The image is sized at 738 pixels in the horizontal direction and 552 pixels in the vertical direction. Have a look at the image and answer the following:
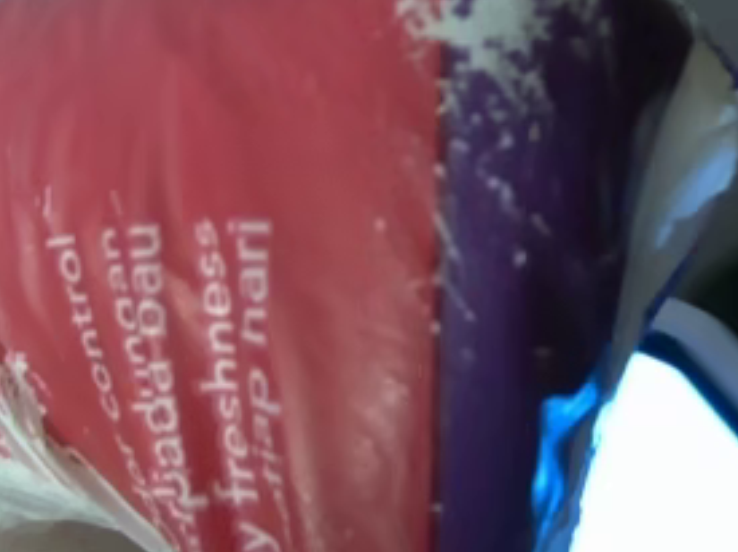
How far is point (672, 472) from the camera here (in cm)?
19.4

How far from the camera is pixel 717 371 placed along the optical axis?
18.8 cm

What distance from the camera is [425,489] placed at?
0.062 metres

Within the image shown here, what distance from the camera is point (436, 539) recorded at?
0.061 m

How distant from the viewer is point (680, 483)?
0.192 metres

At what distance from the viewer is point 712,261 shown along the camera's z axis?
0.290 metres
